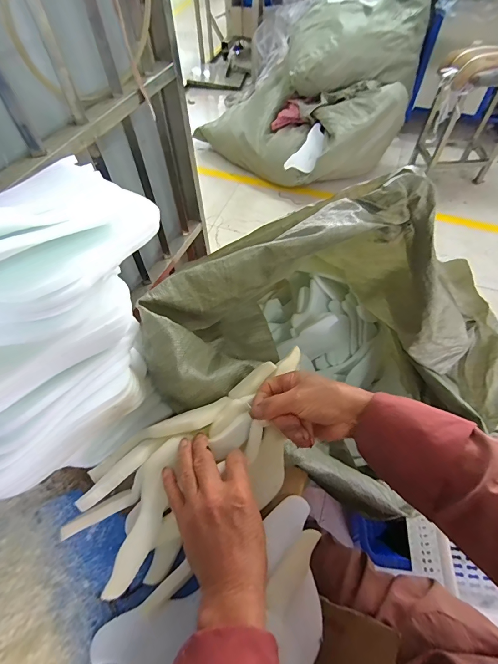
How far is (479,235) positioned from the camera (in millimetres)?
1528

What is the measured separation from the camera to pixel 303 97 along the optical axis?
1.76 m

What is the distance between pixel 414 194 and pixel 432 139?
1.53 metres

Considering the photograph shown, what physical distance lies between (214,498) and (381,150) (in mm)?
1907

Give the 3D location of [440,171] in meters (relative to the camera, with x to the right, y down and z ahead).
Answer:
(0.951, -0.799, 1.761)

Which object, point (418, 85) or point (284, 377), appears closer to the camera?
point (284, 377)

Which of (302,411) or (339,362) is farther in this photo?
(339,362)

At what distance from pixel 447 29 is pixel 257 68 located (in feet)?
3.30

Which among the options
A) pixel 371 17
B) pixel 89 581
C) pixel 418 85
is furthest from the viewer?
pixel 418 85

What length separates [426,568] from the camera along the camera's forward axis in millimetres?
702

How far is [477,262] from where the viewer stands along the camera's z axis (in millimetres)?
1484

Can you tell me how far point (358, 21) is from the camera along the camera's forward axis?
1470mm

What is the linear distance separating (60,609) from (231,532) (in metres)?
0.22

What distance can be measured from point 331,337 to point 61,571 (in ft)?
2.18

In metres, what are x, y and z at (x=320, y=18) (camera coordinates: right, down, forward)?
(0.300, -1.320, 1.493)

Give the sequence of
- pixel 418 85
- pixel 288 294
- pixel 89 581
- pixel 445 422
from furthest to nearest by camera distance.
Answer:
1. pixel 418 85
2. pixel 288 294
3. pixel 89 581
4. pixel 445 422

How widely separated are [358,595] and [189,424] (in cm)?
29.9

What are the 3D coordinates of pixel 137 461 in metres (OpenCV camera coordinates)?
(-0.128, 0.148, 0.406)

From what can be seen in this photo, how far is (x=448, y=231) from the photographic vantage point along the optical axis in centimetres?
151.0

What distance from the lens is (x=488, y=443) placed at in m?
0.32

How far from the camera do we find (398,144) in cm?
195.6

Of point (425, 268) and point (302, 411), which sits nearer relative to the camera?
point (302, 411)

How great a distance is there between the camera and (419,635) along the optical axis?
398 mm
